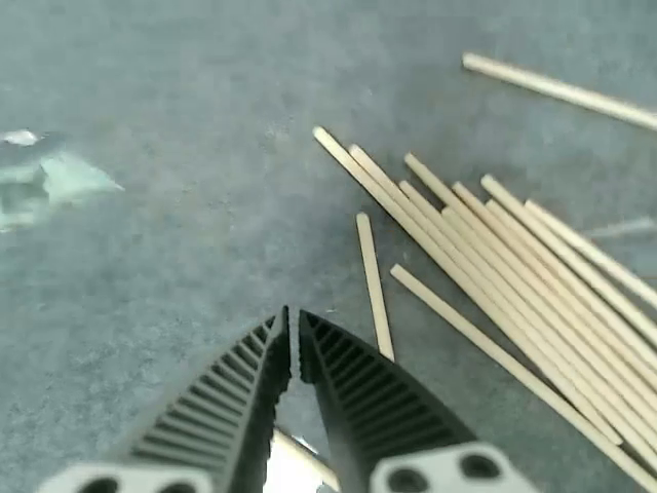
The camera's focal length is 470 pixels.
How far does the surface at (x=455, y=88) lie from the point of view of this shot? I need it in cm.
18.1 cm
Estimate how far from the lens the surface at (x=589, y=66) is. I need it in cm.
18.0 cm
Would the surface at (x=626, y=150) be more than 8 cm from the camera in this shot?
yes
